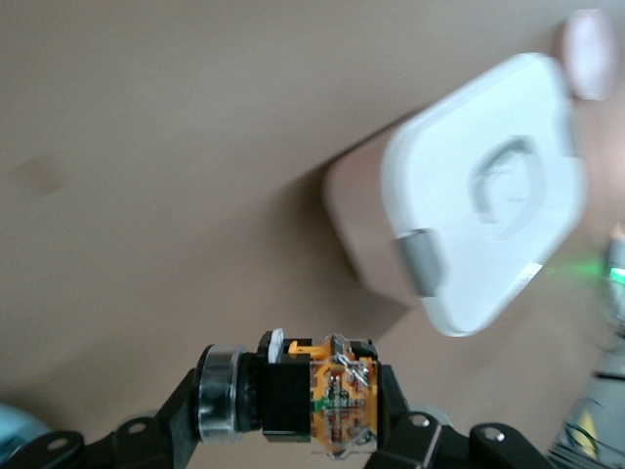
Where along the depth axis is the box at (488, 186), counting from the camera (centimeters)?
Approx. 41.1 cm

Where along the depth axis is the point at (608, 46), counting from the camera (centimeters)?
Approx. 85.2 cm

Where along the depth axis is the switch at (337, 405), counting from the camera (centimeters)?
Approx. 13.3 cm

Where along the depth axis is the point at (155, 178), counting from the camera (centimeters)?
Approx. 36.7 cm

